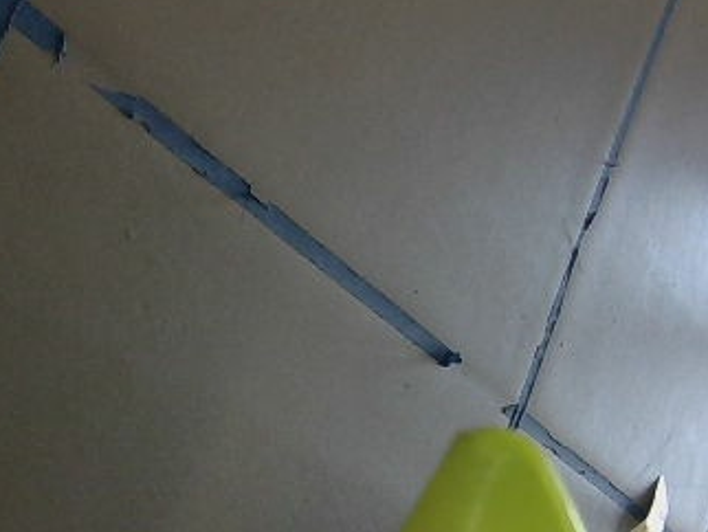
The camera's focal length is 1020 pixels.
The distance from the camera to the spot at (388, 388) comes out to 51.4 cm.
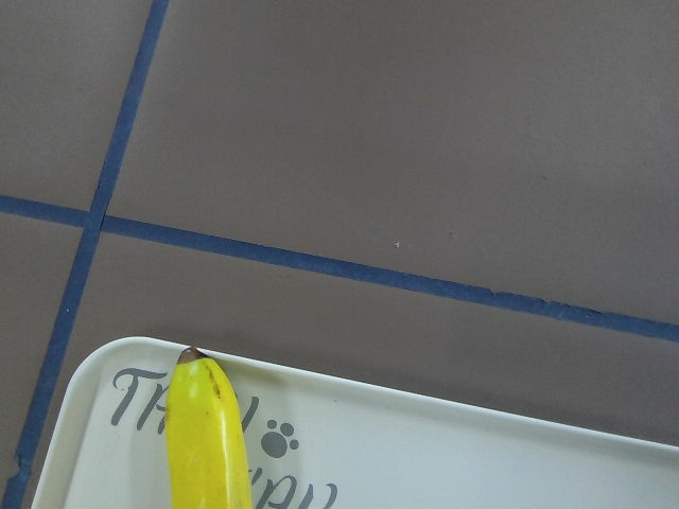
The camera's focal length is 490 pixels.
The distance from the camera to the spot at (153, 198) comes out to 28.9 cm.
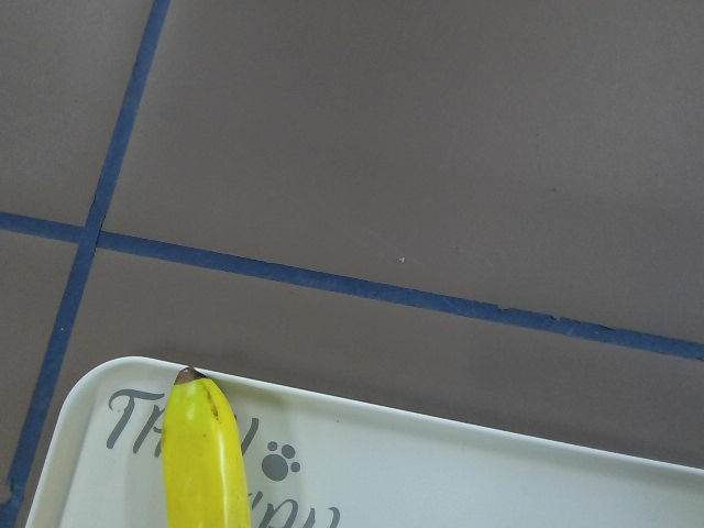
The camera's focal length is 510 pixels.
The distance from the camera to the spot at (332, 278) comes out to 29.1 cm.
